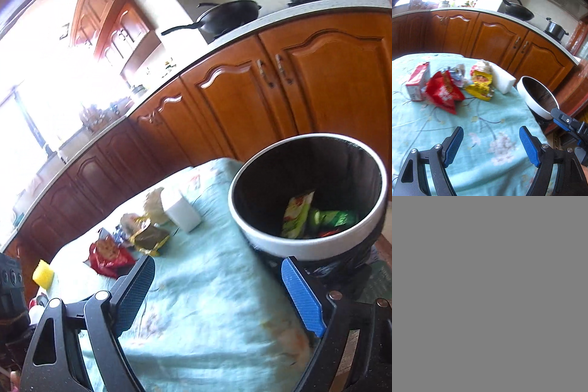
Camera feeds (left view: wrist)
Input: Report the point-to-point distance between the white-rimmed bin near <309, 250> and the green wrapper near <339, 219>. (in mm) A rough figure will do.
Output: ~139 millimetres
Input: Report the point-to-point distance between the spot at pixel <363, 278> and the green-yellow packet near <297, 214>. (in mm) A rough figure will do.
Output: ~143 millimetres
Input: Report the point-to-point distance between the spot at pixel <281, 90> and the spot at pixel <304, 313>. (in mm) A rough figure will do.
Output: ~631 millimetres
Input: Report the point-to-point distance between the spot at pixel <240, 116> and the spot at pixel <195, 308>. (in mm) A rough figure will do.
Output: ~720 millimetres
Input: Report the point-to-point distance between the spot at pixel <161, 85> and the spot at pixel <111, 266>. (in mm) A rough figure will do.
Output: ~916 millimetres
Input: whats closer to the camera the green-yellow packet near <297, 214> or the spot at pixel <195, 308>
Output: the spot at pixel <195, 308>
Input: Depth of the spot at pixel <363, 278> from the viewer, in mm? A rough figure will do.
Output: ~120 millimetres
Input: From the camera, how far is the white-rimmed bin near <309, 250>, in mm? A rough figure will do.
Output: ~125 millimetres
